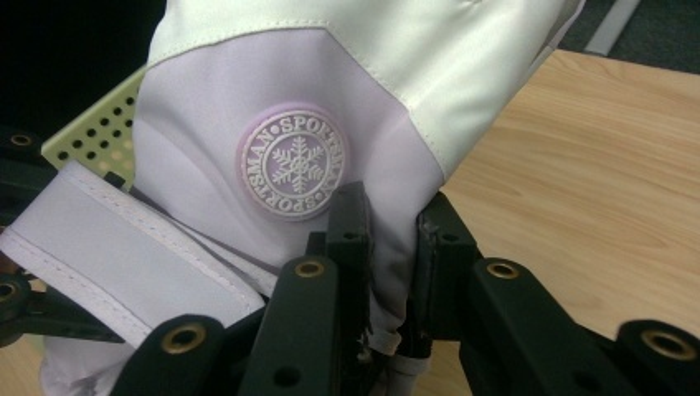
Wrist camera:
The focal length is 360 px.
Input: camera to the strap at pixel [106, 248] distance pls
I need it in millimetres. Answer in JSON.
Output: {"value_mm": 79}
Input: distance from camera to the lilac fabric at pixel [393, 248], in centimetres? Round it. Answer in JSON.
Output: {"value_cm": 9}
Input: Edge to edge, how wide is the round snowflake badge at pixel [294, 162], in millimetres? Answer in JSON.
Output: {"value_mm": 24}
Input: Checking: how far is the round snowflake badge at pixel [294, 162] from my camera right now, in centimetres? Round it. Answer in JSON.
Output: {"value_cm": 9}
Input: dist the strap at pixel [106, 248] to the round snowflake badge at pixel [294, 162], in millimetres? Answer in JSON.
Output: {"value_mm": 46}
